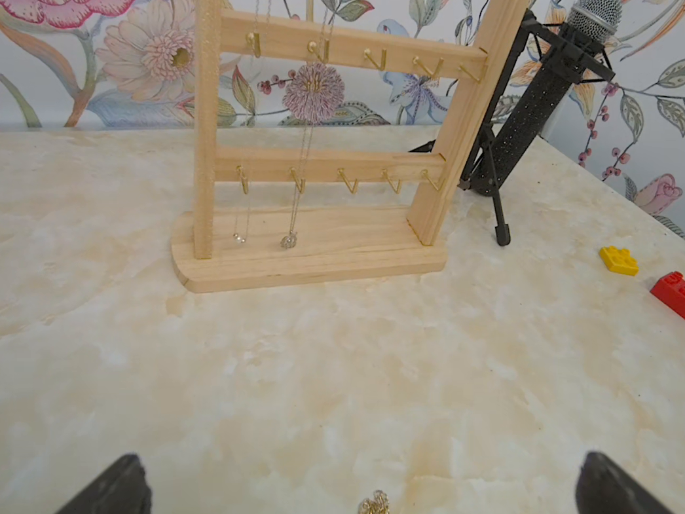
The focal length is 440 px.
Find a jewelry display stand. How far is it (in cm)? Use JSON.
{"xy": [372, 239], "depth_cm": 41.7}
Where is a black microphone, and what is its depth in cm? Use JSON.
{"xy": [591, 23], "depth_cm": 44.8}
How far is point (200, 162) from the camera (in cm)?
30.5
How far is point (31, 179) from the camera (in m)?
0.391
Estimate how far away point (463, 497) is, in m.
0.266
